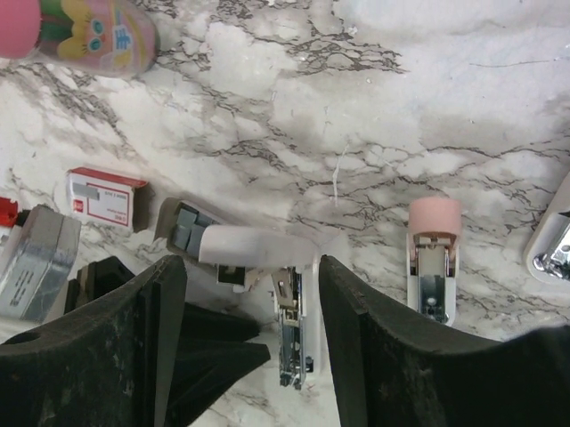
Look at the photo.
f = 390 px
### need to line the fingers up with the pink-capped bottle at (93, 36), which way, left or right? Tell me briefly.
To center on the pink-capped bottle at (93, 36), the arm must translate left.

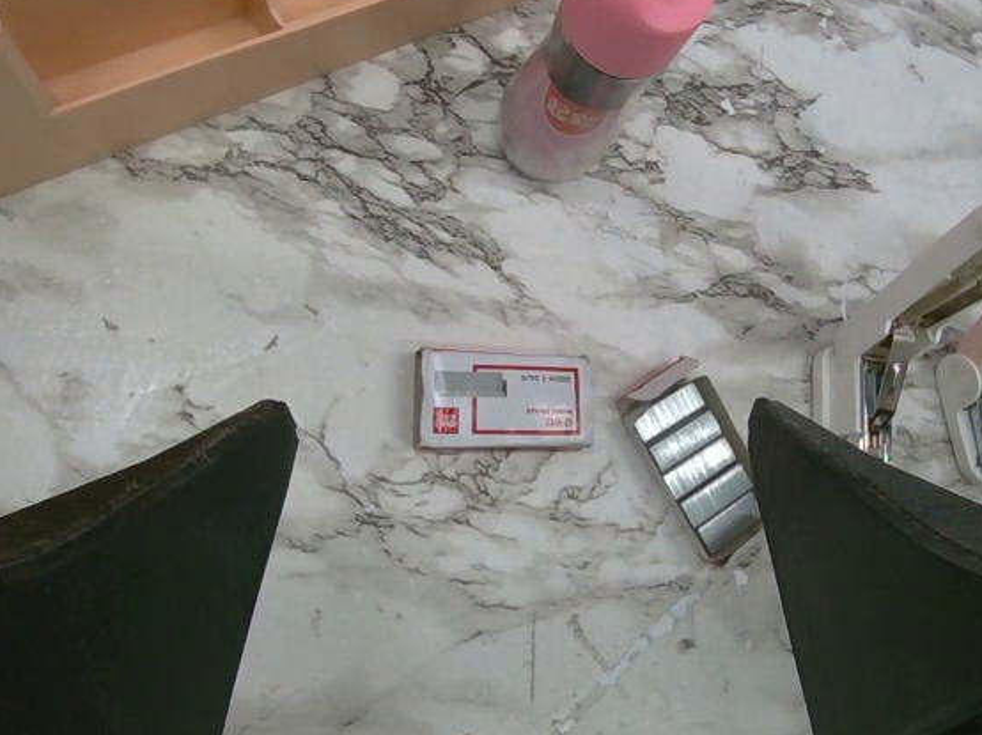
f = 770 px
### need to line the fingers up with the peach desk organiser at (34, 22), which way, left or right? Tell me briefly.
To center on the peach desk organiser at (34, 22), the arm must translate left.

